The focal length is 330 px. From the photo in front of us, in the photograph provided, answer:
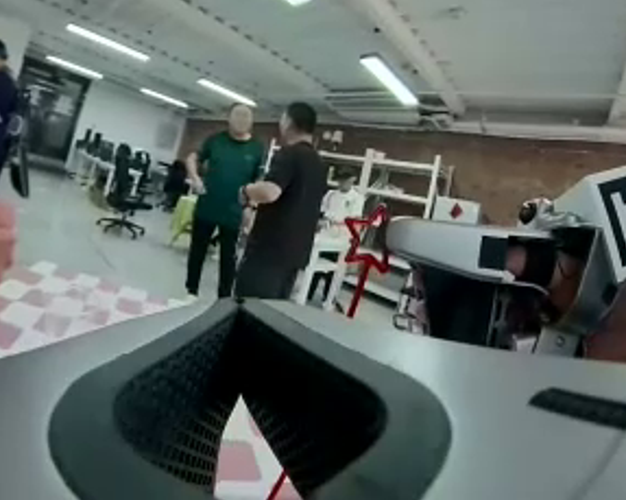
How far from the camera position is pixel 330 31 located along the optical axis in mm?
3031

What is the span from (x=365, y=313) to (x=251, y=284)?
2353mm

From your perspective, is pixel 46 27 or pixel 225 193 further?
pixel 46 27

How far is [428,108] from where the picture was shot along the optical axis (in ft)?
13.965

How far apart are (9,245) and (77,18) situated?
14.758 feet

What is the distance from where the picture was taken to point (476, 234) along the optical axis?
8.09 inches

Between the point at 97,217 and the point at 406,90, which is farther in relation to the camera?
the point at 97,217

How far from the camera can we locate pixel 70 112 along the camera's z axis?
14.137 feet

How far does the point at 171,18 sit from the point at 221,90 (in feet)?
5.092

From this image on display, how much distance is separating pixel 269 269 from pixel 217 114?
3.901 m

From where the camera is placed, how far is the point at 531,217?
9.66 inches

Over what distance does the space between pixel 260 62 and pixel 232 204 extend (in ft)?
8.070

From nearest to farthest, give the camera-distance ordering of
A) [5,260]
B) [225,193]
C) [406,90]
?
[5,260]
[225,193]
[406,90]

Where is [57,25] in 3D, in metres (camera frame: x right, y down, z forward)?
(-3.969, -3.306, 3.301)

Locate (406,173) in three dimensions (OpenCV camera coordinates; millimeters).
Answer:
(1413, -1068, 4878)

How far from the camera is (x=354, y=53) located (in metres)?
3.467

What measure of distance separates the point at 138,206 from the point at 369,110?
3618mm

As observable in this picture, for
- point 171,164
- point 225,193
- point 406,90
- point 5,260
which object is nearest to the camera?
point 5,260

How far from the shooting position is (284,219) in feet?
5.759

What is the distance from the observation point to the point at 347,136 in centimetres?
542.0

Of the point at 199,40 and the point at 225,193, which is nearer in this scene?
the point at 225,193

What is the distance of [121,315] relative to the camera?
2.450ft

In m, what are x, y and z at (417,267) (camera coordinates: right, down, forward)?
(0.075, 0.014, 0.249)
